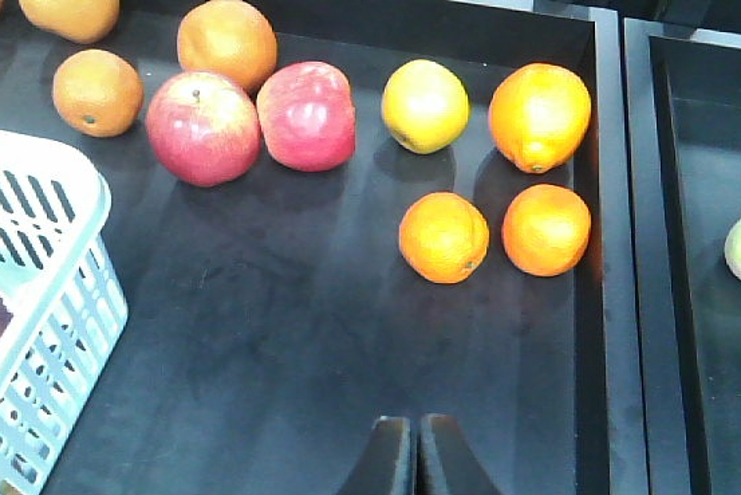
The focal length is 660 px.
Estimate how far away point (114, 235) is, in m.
0.578
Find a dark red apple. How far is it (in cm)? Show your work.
Position in the image: (304, 106)
Edges: (306, 62), (306, 171)
Span in the image = 171 − 62 = 109 px
Real span ≈ 9.2 cm
Depth = focal length × real span ÷ span in the image = 660 × 9.2 ÷ 109 = 55.7 cm
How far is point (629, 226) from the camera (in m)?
0.541
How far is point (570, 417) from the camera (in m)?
0.516
